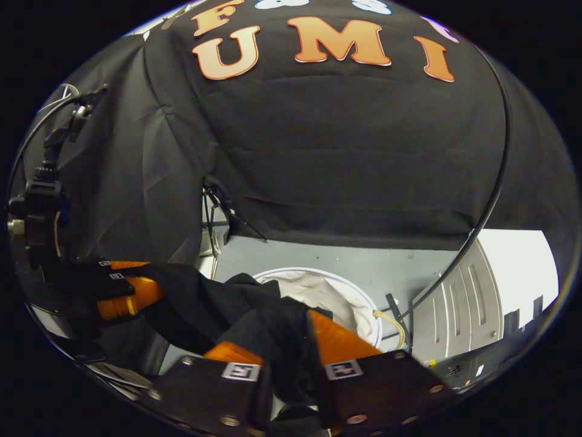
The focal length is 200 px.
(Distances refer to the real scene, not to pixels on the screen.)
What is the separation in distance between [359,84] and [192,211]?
1.09m

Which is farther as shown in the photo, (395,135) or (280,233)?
(280,233)

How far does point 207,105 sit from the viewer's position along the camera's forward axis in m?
0.70

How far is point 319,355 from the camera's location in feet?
0.25

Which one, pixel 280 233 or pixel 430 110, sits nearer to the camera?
pixel 430 110

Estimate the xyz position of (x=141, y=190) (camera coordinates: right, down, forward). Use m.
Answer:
(-0.779, -0.170, 0.789)

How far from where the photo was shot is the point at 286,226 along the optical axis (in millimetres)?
1183

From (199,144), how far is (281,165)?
0.43m

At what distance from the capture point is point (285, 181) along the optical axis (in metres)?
0.94

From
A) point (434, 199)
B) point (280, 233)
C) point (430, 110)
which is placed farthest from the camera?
point (280, 233)

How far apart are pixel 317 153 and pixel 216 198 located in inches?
24.21

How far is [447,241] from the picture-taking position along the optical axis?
0.92 metres

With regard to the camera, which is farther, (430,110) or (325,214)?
(325,214)

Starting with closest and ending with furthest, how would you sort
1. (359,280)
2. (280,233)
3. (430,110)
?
(430,110) → (359,280) → (280,233)

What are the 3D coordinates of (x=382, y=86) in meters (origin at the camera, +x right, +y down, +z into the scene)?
(0.352, -0.572, 0.514)

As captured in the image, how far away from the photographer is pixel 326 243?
46.63 inches

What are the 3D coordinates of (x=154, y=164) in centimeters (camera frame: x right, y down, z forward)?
(-67.2, -30.7, 75.5)

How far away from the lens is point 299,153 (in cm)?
81.5

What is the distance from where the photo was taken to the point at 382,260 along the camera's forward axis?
1.06m

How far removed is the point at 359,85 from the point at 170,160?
3.039 feet

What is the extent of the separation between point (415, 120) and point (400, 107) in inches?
3.39

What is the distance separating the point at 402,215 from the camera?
900 millimetres

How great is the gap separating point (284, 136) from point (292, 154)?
10.2cm
